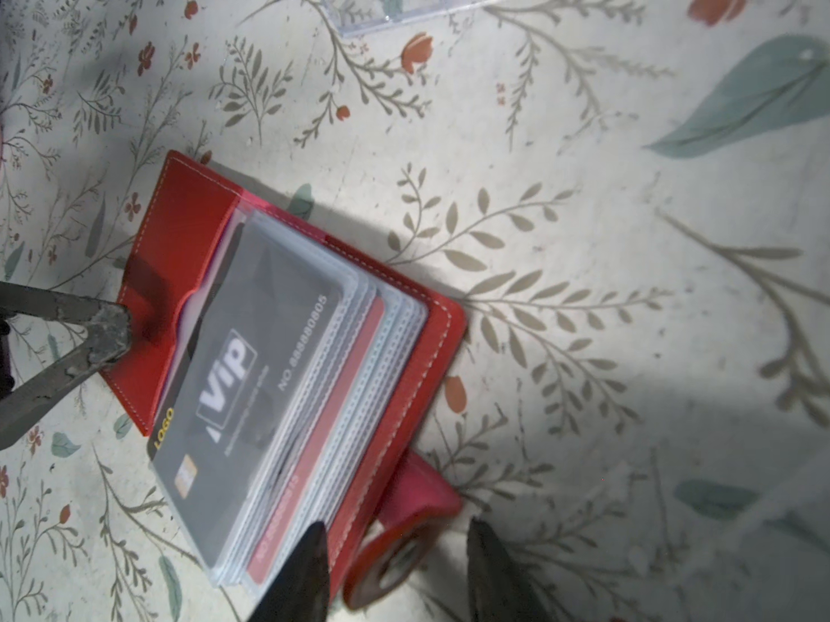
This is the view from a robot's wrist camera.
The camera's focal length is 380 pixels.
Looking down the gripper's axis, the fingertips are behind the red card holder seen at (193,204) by 97 mm.
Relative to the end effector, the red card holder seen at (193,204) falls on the left.
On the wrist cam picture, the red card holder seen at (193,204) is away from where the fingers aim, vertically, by 62 mm up.
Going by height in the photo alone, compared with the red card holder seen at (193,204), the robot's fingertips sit lower.
